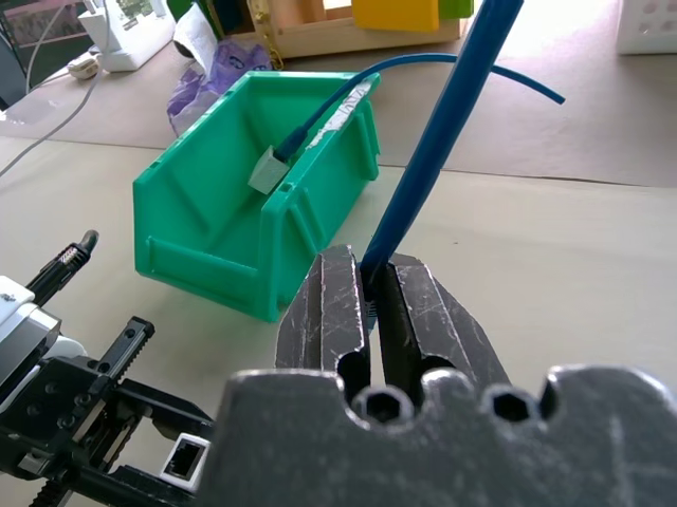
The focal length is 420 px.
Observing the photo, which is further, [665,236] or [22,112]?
[22,112]

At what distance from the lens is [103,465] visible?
0.19m

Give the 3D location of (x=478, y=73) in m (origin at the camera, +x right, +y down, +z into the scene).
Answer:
(0.023, -0.029, 0.066)

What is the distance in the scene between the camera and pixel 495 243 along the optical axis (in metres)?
0.26

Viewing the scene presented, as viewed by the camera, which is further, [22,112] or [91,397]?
[22,112]

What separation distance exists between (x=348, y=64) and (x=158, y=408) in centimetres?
37.7

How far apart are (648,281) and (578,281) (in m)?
0.03

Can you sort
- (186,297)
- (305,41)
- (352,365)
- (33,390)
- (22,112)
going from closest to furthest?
(352,365) → (33,390) → (186,297) → (305,41) → (22,112)

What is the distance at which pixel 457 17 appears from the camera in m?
0.36

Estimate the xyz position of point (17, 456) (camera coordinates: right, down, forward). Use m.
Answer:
(-0.131, 0.085, 0.170)

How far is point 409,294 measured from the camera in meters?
0.08

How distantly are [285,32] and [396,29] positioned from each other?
0.14 metres

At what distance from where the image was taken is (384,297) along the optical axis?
0.08 m

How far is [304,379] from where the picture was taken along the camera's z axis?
4.9 cm

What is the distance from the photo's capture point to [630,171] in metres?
0.27

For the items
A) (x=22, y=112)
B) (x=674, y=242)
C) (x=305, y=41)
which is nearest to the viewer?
(x=674, y=242)

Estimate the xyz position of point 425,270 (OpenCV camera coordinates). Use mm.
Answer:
(19, 4, 85)

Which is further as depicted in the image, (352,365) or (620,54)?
(620,54)

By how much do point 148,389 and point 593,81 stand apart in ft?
1.26

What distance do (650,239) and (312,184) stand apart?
0.639ft

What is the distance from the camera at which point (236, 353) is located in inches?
10.08

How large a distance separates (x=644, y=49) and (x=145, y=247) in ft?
1.31

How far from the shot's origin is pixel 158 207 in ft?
0.92
